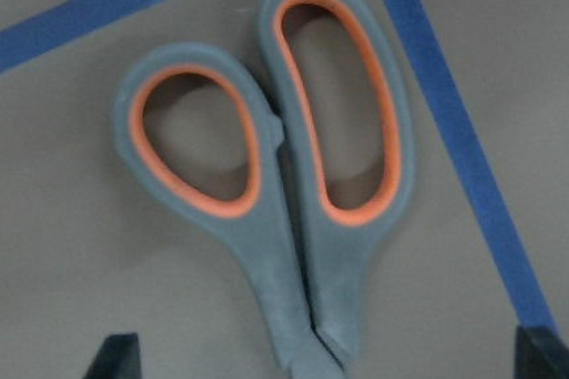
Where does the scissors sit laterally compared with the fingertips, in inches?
0.1 inches left

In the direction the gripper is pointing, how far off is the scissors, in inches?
0.3 inches

